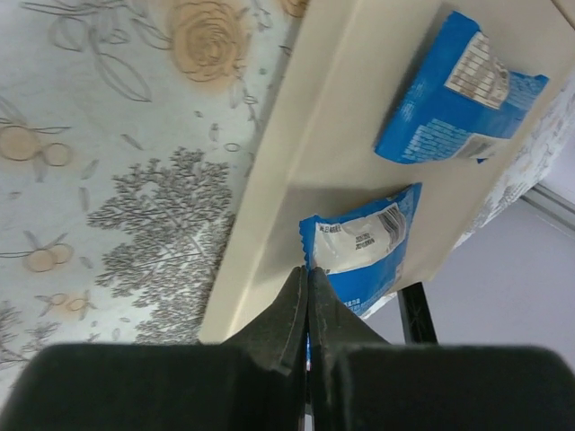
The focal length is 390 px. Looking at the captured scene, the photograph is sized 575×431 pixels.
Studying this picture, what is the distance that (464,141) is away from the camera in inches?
7.34

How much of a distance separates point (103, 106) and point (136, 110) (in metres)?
0.01

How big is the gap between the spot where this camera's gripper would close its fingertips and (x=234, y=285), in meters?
0.05

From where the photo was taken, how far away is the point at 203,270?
204mm

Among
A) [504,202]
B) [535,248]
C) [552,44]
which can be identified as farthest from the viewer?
[535,248]

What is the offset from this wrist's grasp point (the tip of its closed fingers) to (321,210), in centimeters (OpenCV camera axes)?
(0.8, -2.2, 3.4)

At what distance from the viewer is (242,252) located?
18.3 centimetres

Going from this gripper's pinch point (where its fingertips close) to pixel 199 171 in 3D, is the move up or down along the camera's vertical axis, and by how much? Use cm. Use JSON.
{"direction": "up", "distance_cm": 3.9}

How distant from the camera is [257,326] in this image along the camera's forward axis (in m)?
0.08

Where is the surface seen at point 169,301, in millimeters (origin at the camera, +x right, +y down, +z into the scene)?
(-60, 44, 202)

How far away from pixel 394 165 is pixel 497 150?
7.7 cm

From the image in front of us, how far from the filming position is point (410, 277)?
0.33 m

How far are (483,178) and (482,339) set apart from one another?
0.26 m

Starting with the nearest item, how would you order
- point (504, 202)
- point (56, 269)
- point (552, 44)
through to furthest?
point (56, 269) → point (552, 44) → point (504, 202)

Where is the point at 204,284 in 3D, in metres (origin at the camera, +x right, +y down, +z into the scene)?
(-0.044, 0.037, 0.211)

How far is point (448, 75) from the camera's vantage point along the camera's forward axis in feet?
0.52

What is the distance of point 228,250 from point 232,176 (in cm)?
3.8

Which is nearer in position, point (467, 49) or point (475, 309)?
point (467, 49)

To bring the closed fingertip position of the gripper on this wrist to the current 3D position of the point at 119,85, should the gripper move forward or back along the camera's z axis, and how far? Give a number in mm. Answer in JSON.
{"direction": "back", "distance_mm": 24}

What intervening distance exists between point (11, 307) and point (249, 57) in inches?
5.08

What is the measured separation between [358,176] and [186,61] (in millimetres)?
92

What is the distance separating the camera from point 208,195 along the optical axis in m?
0.17

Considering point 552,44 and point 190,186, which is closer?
point 190,186

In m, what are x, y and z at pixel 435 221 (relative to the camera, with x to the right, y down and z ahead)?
(0.112, 0.004, 0.287)

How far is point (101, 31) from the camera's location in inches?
4.47

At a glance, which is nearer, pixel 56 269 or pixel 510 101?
pixel 56 269

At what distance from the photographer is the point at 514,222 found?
57.2cm
